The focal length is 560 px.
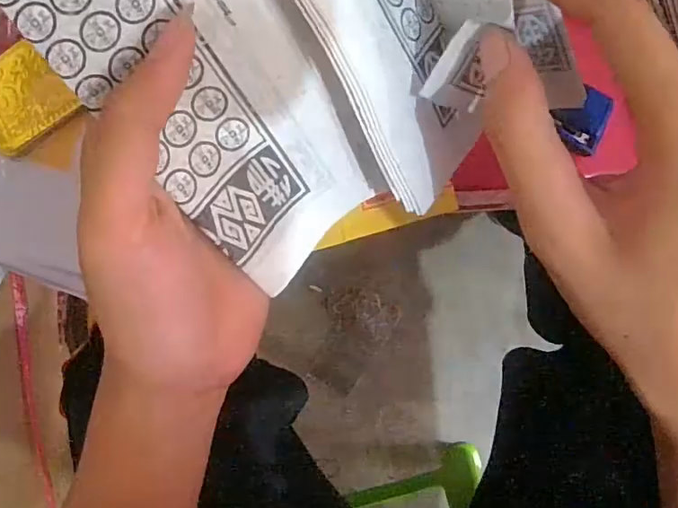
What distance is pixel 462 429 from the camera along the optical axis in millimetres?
758

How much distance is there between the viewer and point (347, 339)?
0.760 meters

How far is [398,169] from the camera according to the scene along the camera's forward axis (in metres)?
0.186

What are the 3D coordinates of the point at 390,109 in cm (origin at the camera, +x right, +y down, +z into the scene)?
(1.7, -4.7, 17.5)

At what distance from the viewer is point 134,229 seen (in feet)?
0.465

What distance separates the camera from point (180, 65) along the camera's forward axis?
0.448 feet

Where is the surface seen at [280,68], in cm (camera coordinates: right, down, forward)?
(-1.8, -5.8, 16.5)

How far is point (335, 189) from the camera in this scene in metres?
0.207

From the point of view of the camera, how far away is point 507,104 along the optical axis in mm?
149

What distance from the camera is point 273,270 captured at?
20.3 centimetres

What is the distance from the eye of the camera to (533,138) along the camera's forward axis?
14.9 centimetres

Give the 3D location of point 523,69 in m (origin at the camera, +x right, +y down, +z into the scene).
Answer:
(0.054, -0.053, 0.149)
